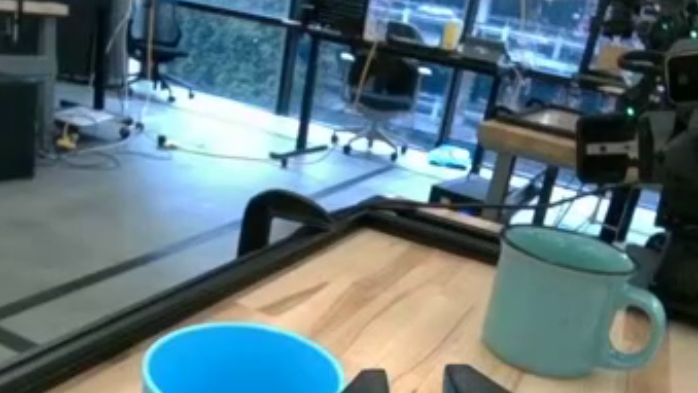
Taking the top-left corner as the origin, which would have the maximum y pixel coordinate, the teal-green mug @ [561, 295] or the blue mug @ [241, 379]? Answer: The blue mug
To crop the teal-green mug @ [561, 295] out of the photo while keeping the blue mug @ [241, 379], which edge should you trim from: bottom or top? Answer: Top
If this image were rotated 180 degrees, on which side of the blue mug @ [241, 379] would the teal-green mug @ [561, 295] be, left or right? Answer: Left
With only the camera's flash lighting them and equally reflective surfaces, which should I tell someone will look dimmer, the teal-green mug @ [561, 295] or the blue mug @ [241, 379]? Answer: The teal-green mug
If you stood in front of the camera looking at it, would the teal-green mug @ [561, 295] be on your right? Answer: No
